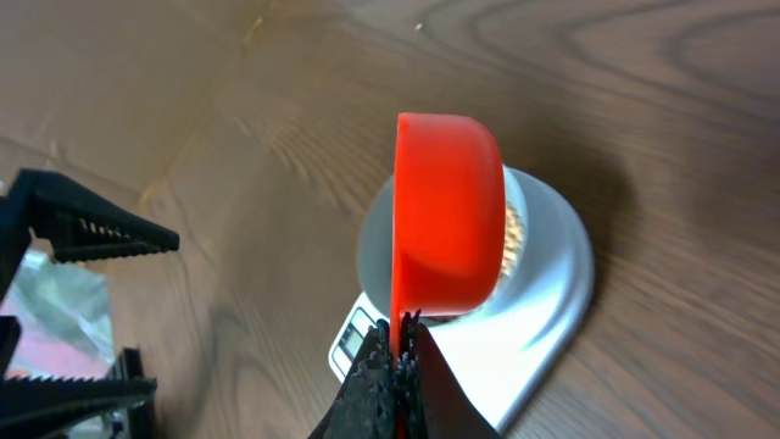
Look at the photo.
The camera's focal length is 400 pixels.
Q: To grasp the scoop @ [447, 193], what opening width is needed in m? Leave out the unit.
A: 0.028
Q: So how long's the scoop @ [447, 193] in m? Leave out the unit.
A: 0.055
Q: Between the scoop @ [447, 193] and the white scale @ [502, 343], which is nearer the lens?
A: scoop
